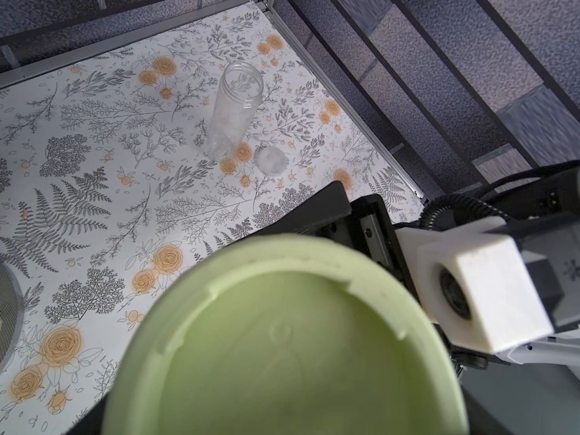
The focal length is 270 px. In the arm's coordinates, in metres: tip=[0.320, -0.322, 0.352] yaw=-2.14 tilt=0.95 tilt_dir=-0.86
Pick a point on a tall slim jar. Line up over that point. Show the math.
Tall slim jar: pixel (239, 89)
Where the gripper would land: (197, 333)
Offset right in the picture ≈ 0.001 m
Offset up in the picture ≈ 0.254 m
Picture right, in the arm's axes = (cos(yaw), sin(yaw)) = (cos(-2.14), sin(-2.14)) = (-0.539, -0.842)
Picture up, in the arm's axes = (-sin(yaw), cos(yaw)) = (0.842, -0.539)
Move = offset right × picture right + offset up × picture up = 0.001 × (-0.539, -0.842) + 0.254 × (0.842, -0.539) = (0.213, -0.138) m
Target = tip + move = (0.320, -0.322) + (0.213, -0.138) = (0.533, -0.460) m
Length of the move = √(0.213² + (-0.138)²) = 0.254 m
Lined up already (within 0.02 m)? 0.254 ≥ 0.02, so no
